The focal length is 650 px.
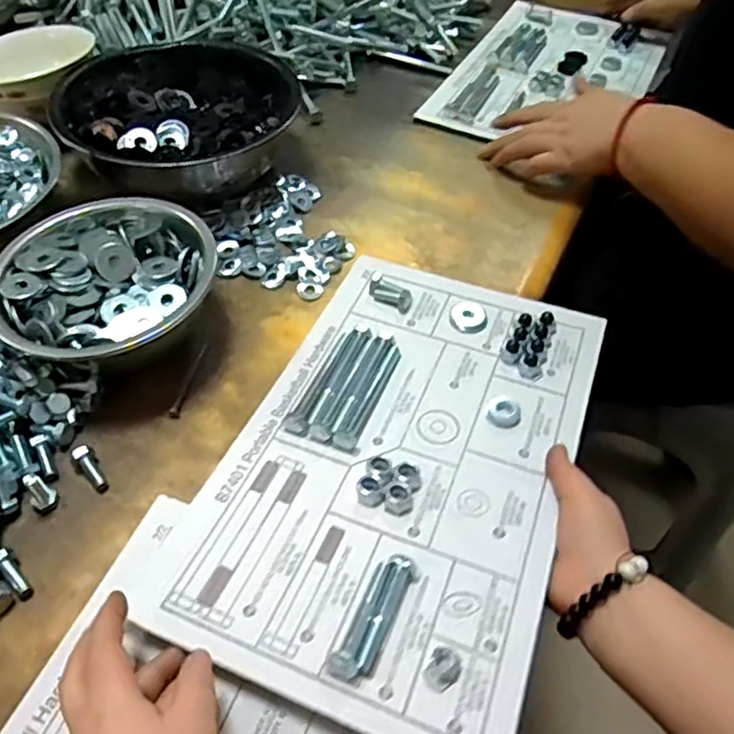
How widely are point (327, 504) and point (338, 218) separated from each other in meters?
0.33

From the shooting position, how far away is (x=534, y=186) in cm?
72.3

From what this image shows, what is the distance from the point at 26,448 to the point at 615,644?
400mm

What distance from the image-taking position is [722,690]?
1.129 feet

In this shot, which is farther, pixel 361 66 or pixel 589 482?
pixel 361 66

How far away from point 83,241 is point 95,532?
9.54 inches

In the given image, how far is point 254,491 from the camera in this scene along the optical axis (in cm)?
43.2

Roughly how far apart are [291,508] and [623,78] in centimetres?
74.7

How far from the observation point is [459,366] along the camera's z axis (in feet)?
1.73

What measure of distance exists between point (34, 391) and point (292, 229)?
0.29 metres

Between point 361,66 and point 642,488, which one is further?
point 642,488

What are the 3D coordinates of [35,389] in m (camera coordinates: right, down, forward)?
(-0.240, 0.016, 0.456)

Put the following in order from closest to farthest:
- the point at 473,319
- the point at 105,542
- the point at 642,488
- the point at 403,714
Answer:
the point at 403,714
the point at 105,542
the point at 473,319
the point at 642,488

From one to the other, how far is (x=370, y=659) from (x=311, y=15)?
80.4 centimetres

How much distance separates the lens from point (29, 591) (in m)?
0.39

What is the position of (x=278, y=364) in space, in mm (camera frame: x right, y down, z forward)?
(-72, -2, 524)

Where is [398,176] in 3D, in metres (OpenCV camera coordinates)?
(0.033, -0.205, 0.713)

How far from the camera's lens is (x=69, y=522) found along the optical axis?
42.4 centimetres

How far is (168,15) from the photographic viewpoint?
0.83m

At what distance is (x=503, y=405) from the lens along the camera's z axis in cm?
49.5

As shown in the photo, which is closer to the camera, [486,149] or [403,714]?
[403,714]

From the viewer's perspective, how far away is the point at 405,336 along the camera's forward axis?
21.43 inches

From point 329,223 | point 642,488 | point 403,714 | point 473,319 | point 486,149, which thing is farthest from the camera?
point 642,488
